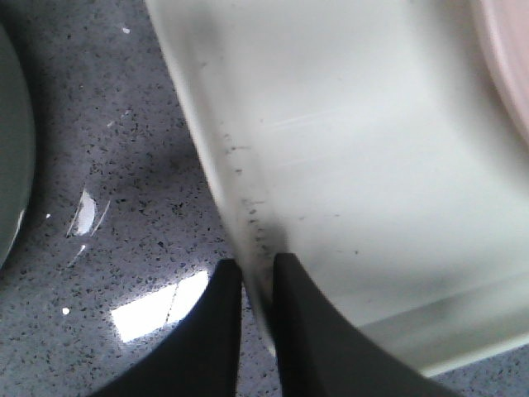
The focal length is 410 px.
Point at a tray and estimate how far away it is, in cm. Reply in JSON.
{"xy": [347, 165], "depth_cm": 13.7}
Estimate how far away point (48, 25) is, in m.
0.236
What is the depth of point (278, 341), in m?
0.107
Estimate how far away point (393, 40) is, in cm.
13.5
